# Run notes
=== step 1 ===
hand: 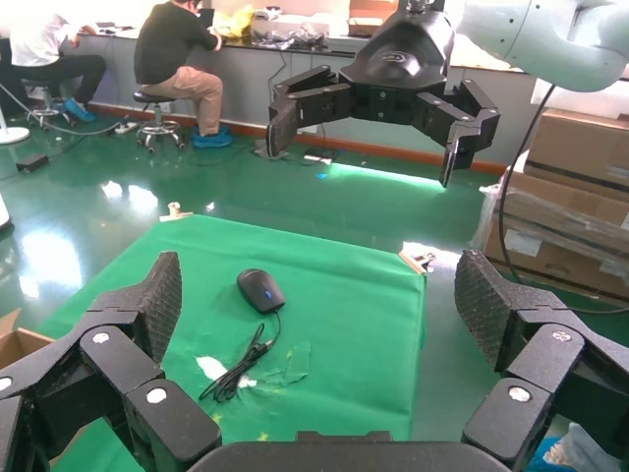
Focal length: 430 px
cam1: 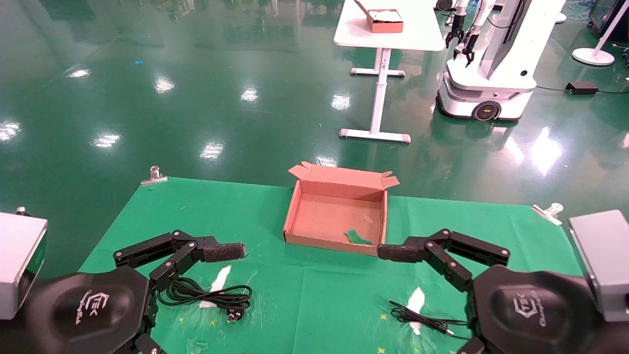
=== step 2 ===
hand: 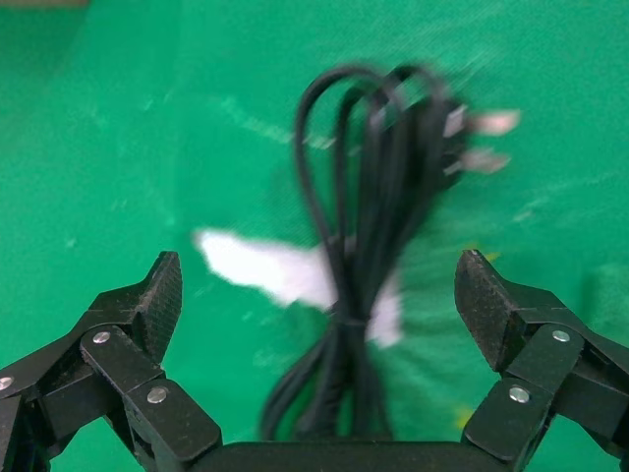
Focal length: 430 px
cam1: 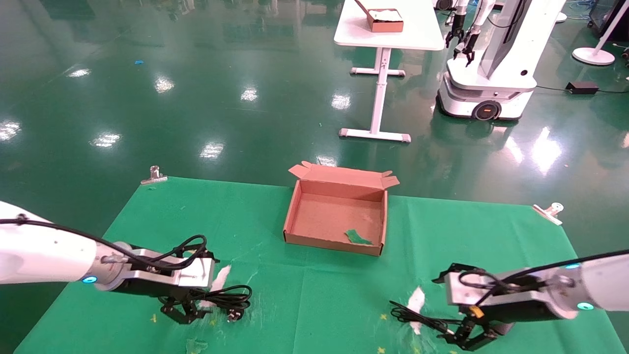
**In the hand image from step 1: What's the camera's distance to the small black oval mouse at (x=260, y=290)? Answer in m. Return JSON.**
{"value_m": 0.74}

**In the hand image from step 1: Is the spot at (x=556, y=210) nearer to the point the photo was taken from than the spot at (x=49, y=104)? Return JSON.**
{"value": true}

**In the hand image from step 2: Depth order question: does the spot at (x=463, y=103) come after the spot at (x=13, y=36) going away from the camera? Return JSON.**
{"value": false}

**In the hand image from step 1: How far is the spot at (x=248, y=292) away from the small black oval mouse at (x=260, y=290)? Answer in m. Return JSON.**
{"value_m": 0.02}

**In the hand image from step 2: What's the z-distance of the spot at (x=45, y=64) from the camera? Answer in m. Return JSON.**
{"value_m": 0.25}

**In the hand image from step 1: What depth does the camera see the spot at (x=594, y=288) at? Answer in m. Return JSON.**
{"value_m": 1.98}

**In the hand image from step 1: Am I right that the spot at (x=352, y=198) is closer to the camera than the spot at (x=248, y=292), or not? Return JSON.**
{"value": false}

